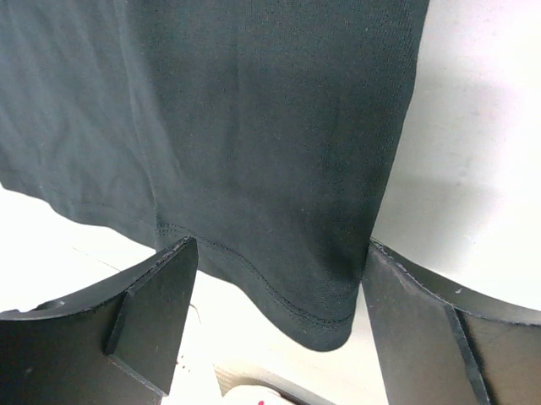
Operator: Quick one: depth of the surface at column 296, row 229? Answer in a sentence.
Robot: From the viewpoint of this photo, the surface at column 296, row 229 is 156 mm away.
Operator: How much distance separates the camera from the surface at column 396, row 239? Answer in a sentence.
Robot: Along the camera's viewing axis, the surface at column 396, row 239 is 142 mm out.
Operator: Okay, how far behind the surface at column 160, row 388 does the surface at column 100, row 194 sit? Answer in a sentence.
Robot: Measured from the camera, the surface at column 100, row 194 sits behind the surface at column 160, row 388 by 144 mm.
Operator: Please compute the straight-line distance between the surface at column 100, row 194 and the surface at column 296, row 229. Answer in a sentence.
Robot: Going straight from the surface at column 100, row 194 to the surface at column 296, row 229 covers 172 mm.
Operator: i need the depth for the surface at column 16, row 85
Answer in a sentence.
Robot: In camera coordinates, the surface at column 16, row 85 has a depth of 230 mm.
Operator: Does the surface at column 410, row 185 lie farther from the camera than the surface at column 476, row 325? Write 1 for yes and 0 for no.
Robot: 1
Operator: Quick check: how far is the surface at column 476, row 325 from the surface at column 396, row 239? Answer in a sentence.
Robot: distance from the surface at column 476, row 325 to the surface at column 396, row 239 is roughly 83 mm
